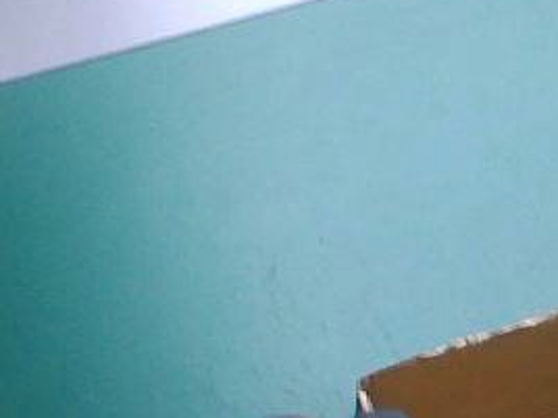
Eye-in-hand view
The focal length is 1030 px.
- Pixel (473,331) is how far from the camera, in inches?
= 20.2
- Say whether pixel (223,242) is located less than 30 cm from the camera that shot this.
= No.
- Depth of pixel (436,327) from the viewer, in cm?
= 51.6
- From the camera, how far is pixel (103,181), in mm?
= 583
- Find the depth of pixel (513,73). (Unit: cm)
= 60.2
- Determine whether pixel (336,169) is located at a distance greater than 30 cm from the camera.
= Yes.
